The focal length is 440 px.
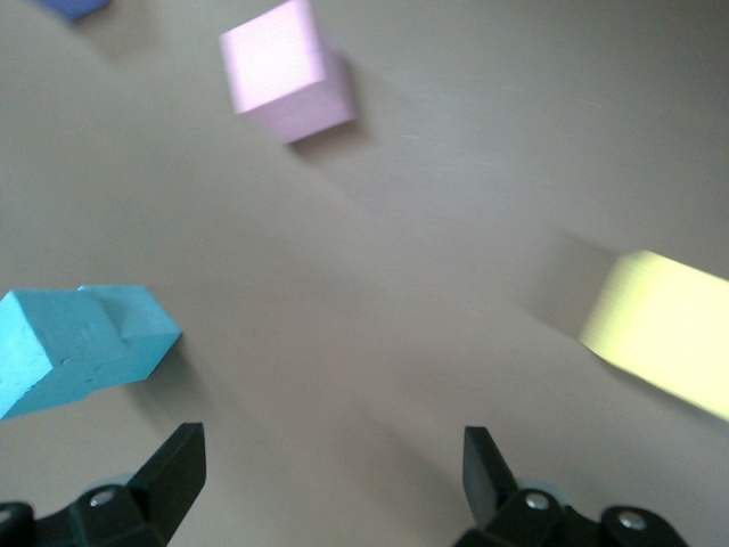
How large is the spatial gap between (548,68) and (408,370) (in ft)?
0.756

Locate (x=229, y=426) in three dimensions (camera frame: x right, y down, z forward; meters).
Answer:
(-0.116, 0.127, 0.368)

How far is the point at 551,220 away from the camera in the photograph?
29.2 centimetres

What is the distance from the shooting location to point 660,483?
0.270 m

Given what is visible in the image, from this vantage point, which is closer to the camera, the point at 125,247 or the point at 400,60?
the point at 400,60

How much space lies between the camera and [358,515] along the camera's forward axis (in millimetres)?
330

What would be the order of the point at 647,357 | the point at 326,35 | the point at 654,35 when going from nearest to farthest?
1. the point at 647,357
2. the point at 654,35
3. the point at 326,35

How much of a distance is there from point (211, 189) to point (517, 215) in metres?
0.253

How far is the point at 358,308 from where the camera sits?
0.335m

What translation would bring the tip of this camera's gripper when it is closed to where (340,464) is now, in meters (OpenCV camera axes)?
(-0.010, 0.085, 0.172)

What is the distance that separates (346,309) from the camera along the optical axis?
33.8 centimetres

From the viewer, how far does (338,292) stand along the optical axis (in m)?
0.340

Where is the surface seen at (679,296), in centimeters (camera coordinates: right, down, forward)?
(15.1, 1.0, 21.2)

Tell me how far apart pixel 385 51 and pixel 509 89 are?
9.9cm

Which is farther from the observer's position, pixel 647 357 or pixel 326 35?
pixel 326 35

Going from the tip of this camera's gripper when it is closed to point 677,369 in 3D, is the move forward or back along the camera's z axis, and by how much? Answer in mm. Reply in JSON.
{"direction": "forward", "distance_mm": 48}

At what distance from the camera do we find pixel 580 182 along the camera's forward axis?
0.943ft

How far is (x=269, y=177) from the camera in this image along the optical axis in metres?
0.363

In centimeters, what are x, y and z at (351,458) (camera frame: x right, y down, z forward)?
(-1.2, 13.9, 33.3)

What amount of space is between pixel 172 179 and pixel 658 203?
37.9 cm

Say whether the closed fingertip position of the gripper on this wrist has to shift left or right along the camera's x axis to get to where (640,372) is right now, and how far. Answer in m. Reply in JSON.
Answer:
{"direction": "right", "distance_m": 0.146}

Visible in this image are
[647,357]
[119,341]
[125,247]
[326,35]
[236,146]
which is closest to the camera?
[647,357]

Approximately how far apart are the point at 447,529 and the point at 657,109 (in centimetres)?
31.2

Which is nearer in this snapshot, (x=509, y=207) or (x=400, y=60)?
(x=509, y=207)

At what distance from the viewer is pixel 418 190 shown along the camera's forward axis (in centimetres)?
32.3

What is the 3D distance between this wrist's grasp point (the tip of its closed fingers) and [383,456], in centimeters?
17.9

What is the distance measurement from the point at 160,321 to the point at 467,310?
257mm
